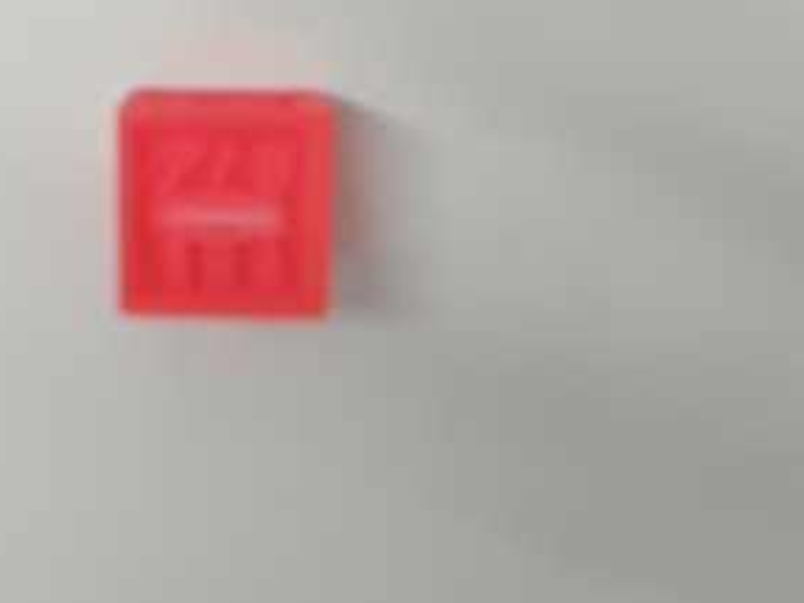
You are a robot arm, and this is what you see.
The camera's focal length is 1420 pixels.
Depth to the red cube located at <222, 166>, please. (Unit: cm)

35.5 cm

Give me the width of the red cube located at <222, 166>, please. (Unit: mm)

52 mm

